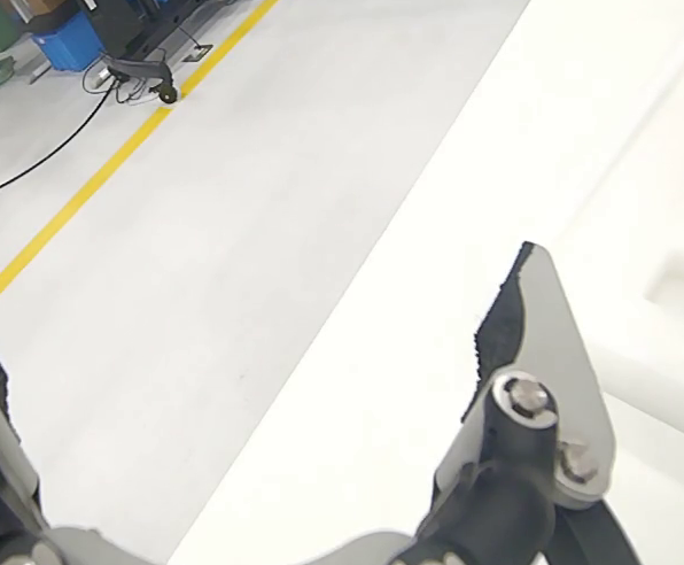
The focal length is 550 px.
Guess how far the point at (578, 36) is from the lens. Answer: Roughly 553 millimetres.
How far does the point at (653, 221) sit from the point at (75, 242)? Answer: Roughly 1656 millimetres.
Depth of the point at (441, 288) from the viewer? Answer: Roughly 416 millimetres.
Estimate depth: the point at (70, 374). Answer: Roughly 1321 millimetres.
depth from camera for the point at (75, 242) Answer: Roughly 1654 millimetres.
